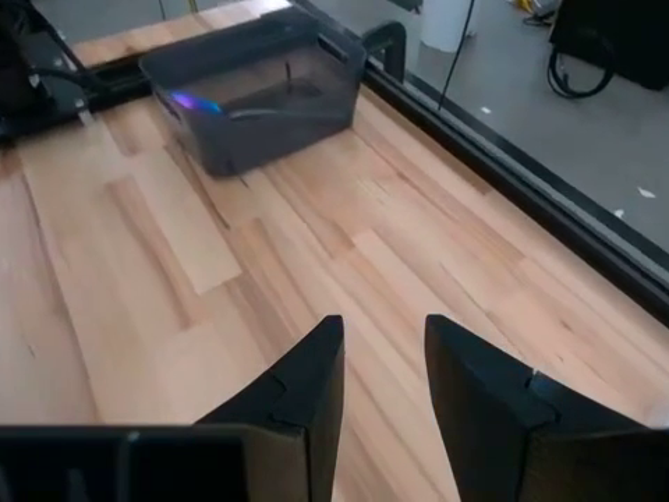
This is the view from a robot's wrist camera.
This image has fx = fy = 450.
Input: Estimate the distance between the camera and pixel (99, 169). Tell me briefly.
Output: About 47.5 cm from the camera.
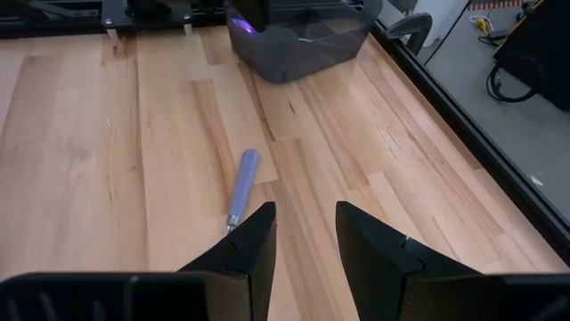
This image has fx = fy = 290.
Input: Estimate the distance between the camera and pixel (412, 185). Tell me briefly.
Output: About 32.6 cm from the camera.
